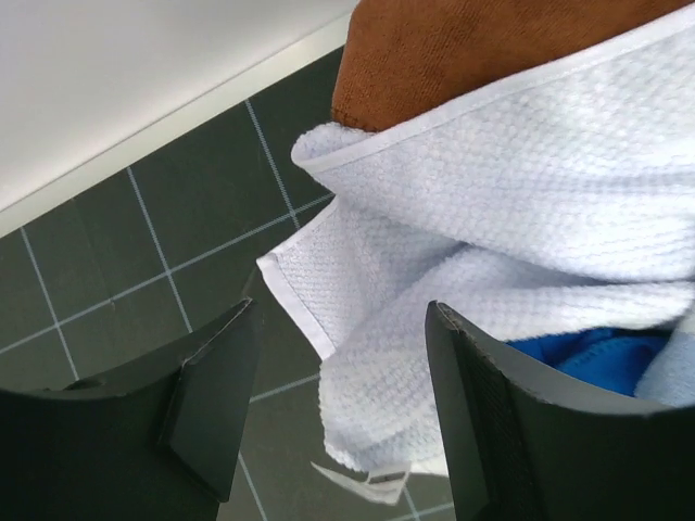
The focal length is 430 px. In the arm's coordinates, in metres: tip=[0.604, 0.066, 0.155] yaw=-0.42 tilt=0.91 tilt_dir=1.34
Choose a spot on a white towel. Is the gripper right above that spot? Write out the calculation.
White towel: at (529, 205)
Where the gripper would land: (366, 301)
Gap right in the picture ~ 0.068 m
Gap up in the picture ~ 0.041 m
Picture right, in the arm's axes = (cos(yaw), sin(yaw)) = (cos(-0.42), sin(-0.42)) = (0.913, -0.408)
Picture up, in the arm's axes = (-sin(yaw), cos(yaw)) = (0.408, 0.913)
Move = gap right * picture right + gap up * picture up = 0.068 * (0.913, -0.408) + 0.041 * (0.408, 0.913) = (0.079, 0.010) m
Goal = tip + move = (0.604, 0.066) + (0.079, 0.010) = (0.683, 0.076) m
Length of the move = sqrt(0.079**2 + 0.010**2) = 0.080 m
Lined up (within 0.02 m)? 0.080 >= 0.02, so no
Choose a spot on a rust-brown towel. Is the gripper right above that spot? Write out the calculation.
Rust-brown towel: at (416, 54)
Where the gripper would land: (366, 301)
Gap right in the picture ~ 0.024 m
Gap up in the picture ~ 0.099 m
Picture right, in the arm's axes = (cos(yaw), sin(yaw)) = (cos(-0.42), sin(-0.42)) = (0.913, -0.408)
Picture up, in the arm's axes = (-sin(yaw), cos(yaw)) = (0.408, 0.913)
Move = gap right * picture right + gap up * picture up = 0.024 * (0.913, -0.408) + 0.099 * (0.408, 0.913) = (0.062, 0.081) m
Goal = tip + move = (0.604, 0.066) + (0.062, 0.081) = (0.666, 0.147) m
Length of the move = sqrt(0.062**2 + 0.081**2) = 0.102 m
Lined up (within 0.02 m)? 0.102 >= 0.02, so no
